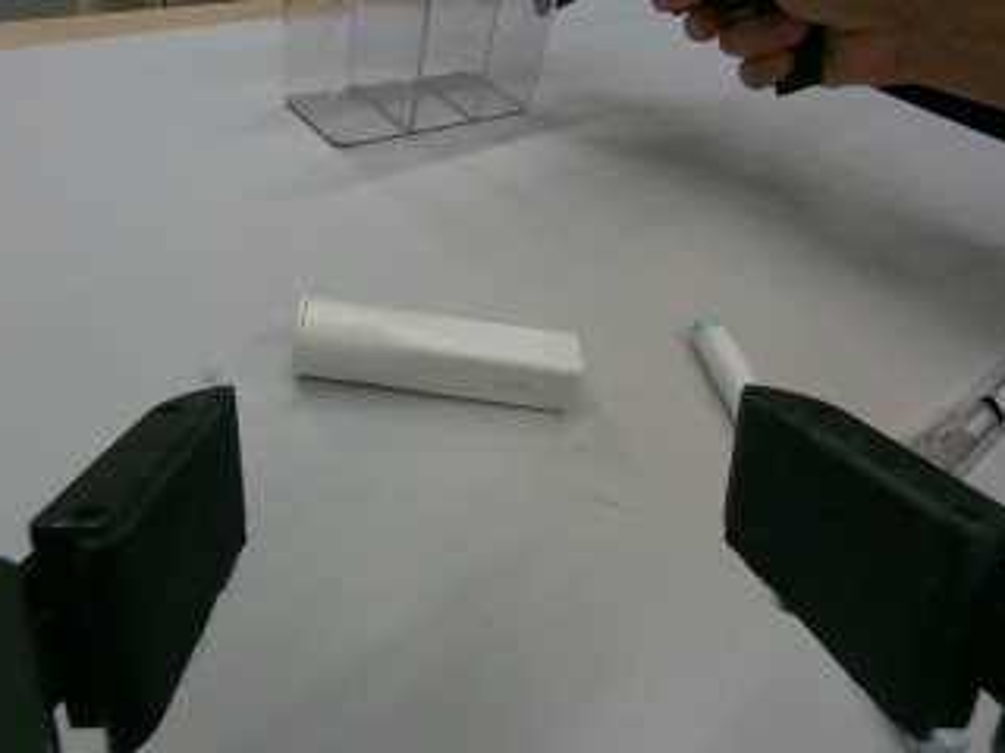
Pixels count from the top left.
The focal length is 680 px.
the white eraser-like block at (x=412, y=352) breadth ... 1 in.
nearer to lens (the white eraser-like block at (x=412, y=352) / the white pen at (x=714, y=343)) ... The white eraser-like block.
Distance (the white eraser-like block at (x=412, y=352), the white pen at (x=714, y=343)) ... 4 in.
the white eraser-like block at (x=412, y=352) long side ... 3 in.
